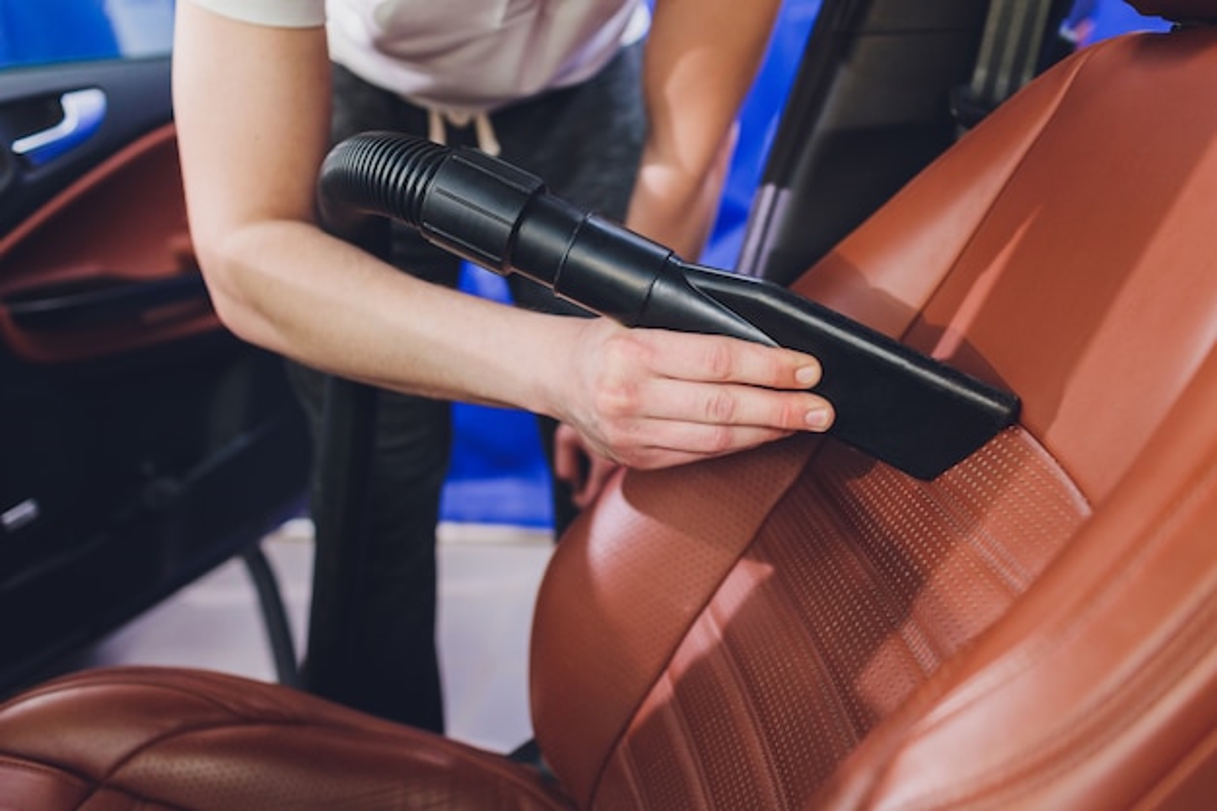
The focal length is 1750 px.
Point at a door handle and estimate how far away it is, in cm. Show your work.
Position in the image: (67, 127)
Endpoints: (26, 158), (104, 96)
Span in pixels = √((104 − 26)² + (158 − 96)²) = 100 px
Actual span ≈ 9.0 cm
Depth = focal length × actual span / span in pixels = 1750 × 9.0 / 100 = 157.5 cm
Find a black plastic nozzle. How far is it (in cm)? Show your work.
Position in the image: (663, 290)
Endpoints: (337, 150), (996, 430)
Span in pixels = √((996 − 337)² + (430 − 150)²) = 716 px
Actual span ≈ 42.6 cm
Depth = focal length × actual span / span in pixels = 1750 × 42.6 / 716 = 104.1 cm
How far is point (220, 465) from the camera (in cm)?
176.2
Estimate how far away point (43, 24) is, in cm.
172.3
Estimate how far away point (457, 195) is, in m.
1.048
